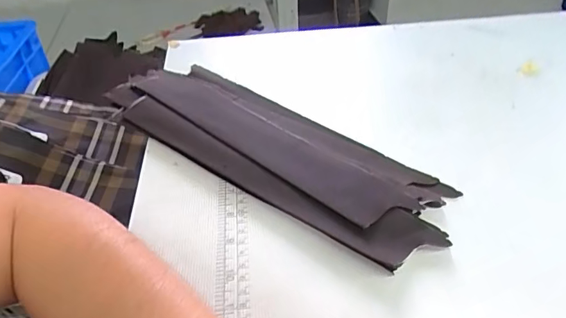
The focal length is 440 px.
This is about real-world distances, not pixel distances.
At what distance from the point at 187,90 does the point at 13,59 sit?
0.48 metres

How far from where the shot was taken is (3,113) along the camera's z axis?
20.06 inches

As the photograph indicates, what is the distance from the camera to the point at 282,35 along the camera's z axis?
566 millimetres

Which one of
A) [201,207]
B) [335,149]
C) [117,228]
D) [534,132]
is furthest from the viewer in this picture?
[534,132]

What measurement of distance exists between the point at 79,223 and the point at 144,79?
0.833 ft

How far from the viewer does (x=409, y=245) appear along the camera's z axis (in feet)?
0.98

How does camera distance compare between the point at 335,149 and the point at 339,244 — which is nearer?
the point at 339,244

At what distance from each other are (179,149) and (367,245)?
178 millimetres

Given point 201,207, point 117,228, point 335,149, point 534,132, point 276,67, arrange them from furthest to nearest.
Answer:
1. point 276,67
2. point 534,132
3. point 335,149
4. point 201,207
5. point 117,228

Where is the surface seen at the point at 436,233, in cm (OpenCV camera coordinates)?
(10.6, 5.2, 30.7)

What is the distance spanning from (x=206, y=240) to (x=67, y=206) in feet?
0.31

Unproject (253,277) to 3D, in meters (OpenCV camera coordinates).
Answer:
(-0.020, 0.078, 0.292)

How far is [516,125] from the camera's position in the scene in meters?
0.43

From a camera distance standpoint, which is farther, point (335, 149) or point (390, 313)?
point (335, 149)

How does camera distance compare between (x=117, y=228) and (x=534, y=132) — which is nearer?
(x=117, y=228)

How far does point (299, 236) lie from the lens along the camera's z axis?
307mm

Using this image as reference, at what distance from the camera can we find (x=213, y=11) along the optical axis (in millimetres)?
2544

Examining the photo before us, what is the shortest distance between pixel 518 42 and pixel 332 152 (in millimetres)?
320

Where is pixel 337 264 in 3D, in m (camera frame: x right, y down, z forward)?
(0.035, 0.068, 0.288)

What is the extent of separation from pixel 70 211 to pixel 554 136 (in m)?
0.43

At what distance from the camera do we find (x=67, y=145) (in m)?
0.52

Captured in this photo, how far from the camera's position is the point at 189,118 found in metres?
0.41

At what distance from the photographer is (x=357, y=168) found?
13.82 inches
